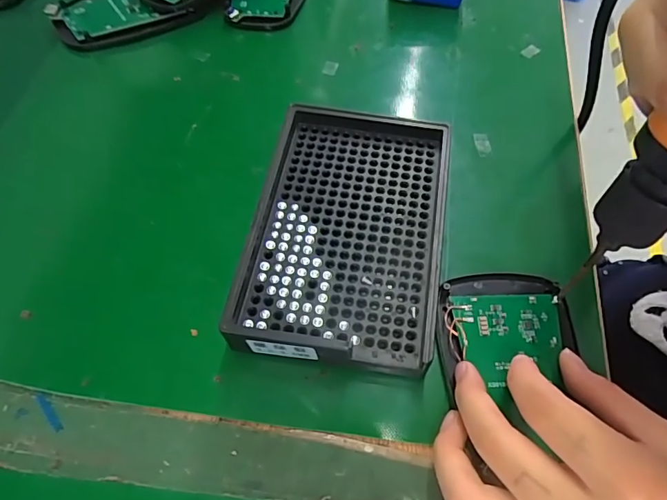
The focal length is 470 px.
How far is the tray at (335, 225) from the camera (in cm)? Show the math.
Edges: (361, 113), (323, 361)
Actual size ≈ 12.5 cm
Size in the image = √((361 - 323)² + (361 - 113)²) = 251 px
Depth = focal length × actual size / size in the image = 470 × 12.5 / 251 = 23.4 cm
